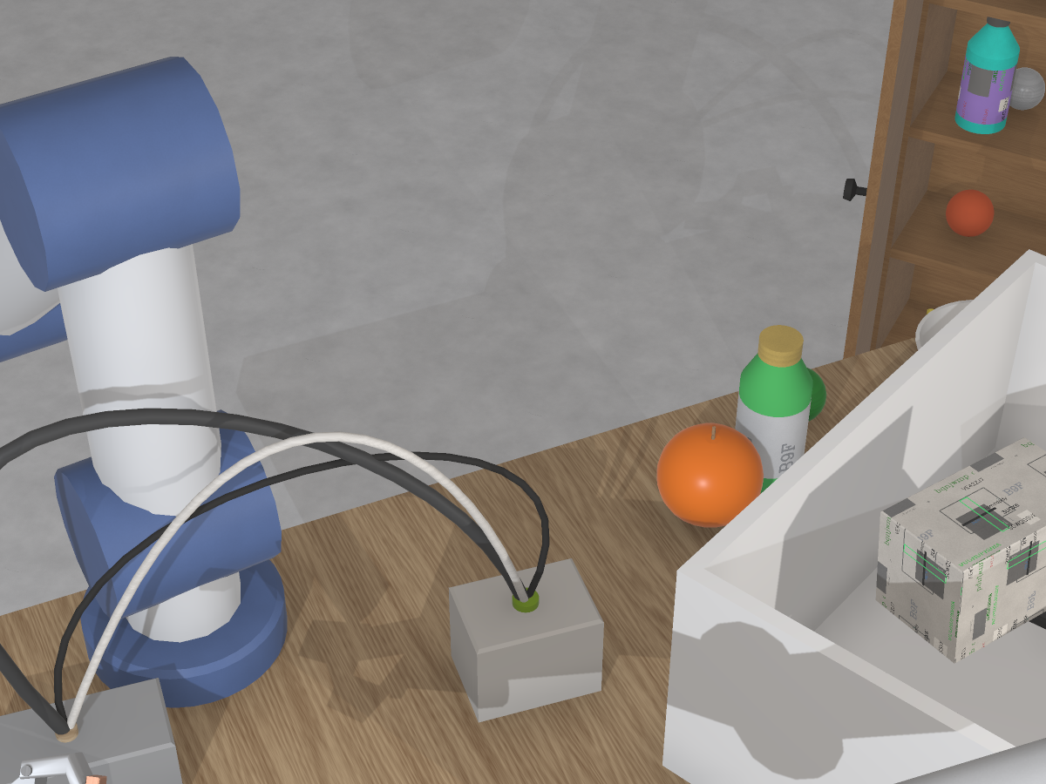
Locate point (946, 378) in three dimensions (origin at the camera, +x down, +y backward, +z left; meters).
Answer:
(-0.009, -1.220, -0.276)

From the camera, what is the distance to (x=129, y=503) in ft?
3.626

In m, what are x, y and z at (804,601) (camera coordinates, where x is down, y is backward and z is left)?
(0.133, -1.191, -0.179)

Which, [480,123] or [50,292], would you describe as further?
[480,123]

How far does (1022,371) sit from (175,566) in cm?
60.4

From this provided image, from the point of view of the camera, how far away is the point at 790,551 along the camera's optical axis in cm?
113.3

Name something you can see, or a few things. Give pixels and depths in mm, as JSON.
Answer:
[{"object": "box", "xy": [968, 552], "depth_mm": 1049}]

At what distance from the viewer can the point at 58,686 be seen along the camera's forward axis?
108.6 centimetres

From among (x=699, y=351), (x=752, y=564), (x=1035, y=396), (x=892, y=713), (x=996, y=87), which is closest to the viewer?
(x=892, y=713)

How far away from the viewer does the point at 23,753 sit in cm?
109.0

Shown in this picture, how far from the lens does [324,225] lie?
3062 millimetres

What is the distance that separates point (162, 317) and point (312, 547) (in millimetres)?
310

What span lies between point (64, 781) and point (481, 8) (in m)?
2.722

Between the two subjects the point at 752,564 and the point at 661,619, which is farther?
the point at 661,619

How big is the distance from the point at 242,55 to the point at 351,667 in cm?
244.8

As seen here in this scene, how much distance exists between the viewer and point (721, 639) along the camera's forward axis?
1044 millimetres

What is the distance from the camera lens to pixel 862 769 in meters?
1.018

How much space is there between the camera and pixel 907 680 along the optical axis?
1196 mm
